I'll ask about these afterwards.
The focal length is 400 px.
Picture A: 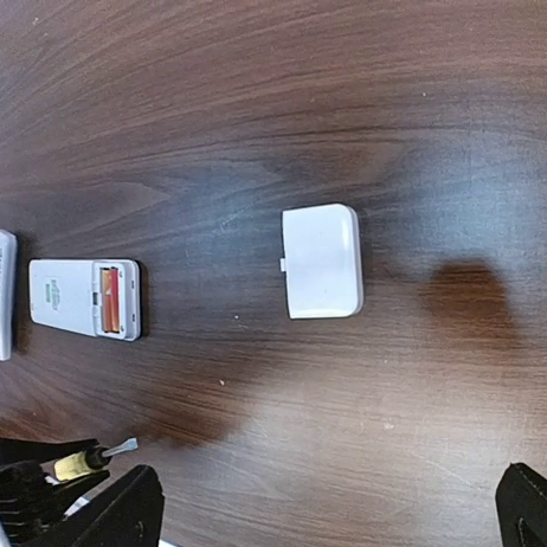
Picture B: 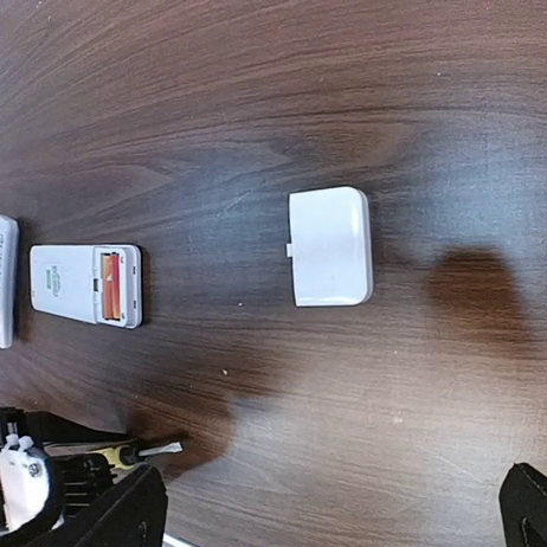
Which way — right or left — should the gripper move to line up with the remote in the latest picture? Left.
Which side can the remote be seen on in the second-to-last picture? Left.
